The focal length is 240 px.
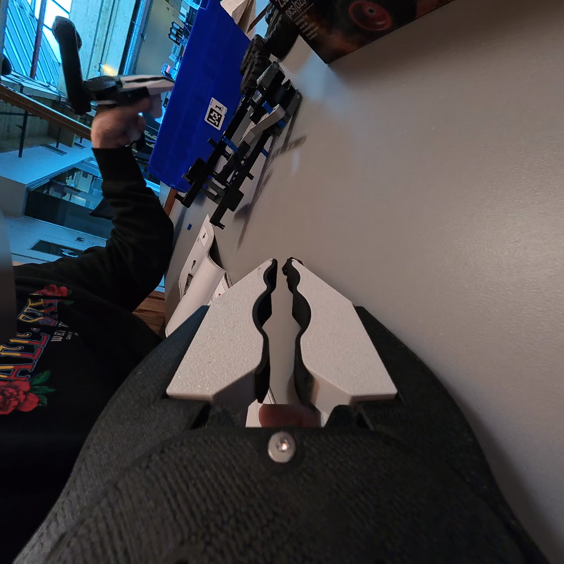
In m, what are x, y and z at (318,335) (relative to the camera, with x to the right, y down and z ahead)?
(0.013, 0.018, 0.081)

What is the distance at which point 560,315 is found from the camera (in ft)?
0.219

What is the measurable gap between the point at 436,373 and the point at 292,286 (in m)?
0.073

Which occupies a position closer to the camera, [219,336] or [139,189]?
[219,336]

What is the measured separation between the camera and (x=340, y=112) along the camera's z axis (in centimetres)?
17.8

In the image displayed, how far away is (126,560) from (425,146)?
16.3 cm

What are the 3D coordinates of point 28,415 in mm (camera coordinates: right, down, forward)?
(-271, 143, 253)

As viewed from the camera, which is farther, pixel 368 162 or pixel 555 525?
pixel 368 162

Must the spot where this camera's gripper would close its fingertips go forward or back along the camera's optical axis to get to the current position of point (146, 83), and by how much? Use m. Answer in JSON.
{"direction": "forward", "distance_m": 0.302}

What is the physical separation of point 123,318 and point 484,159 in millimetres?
478

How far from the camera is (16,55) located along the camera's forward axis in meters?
3.983

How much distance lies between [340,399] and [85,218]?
6346 millimetres

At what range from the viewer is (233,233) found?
29.0 centimetres

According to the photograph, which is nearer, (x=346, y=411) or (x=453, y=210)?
(x=346, y=411)

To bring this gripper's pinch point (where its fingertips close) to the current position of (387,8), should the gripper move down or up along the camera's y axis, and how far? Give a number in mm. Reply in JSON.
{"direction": "up", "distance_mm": 149}

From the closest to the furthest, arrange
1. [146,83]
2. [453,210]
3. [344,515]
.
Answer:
[344,515] < [453,210] < [146,83]

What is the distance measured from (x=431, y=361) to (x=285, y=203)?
163 millimetres

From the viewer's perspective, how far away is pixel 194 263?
0.389 metres

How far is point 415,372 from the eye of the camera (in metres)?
0.069

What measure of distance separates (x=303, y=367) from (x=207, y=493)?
3.7cm

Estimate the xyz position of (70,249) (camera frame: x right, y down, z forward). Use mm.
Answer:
(-3725, -567, 4170)

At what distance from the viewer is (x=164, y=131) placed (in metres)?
0.390

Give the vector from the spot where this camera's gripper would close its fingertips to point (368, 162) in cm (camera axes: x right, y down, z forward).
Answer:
(5.2, -5.7, -1.1)

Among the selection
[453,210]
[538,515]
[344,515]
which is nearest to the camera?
[344,515]

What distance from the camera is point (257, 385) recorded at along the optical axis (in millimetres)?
73

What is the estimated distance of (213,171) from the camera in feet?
0.773

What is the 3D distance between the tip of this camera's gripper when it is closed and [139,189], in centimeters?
49.5
